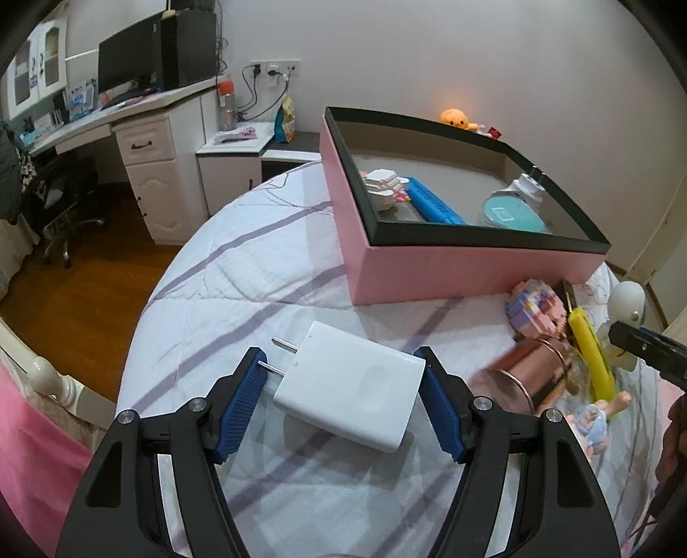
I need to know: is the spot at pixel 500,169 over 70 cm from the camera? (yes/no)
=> No.
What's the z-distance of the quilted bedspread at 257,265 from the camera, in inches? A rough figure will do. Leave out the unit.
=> 7
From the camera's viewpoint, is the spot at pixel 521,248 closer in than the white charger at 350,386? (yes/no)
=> No.
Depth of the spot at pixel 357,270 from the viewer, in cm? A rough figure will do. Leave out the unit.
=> 15
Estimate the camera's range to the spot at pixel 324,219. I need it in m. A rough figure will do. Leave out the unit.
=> 0.21
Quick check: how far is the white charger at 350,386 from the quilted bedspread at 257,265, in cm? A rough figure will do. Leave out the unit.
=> 11
